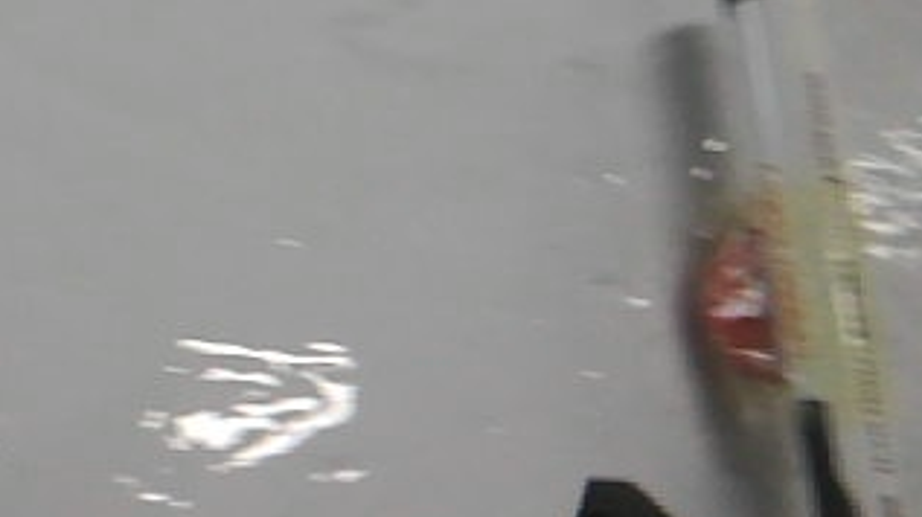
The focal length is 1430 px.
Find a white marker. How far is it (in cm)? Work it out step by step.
Position in the image: (824, 312)
Opposite edges: (781, 336), (875, 321)
Apparent size = √((875 − 781)² + (336 − 321)²) = 95 px
True size ≈ 1.6 cm
Distance from the camera = focal length × true size ÷ apparent size = 1430 × 1.6 ÷ 95 = 24.1 cm
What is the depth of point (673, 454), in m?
0.259
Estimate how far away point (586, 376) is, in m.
0.256
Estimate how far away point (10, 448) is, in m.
0.224
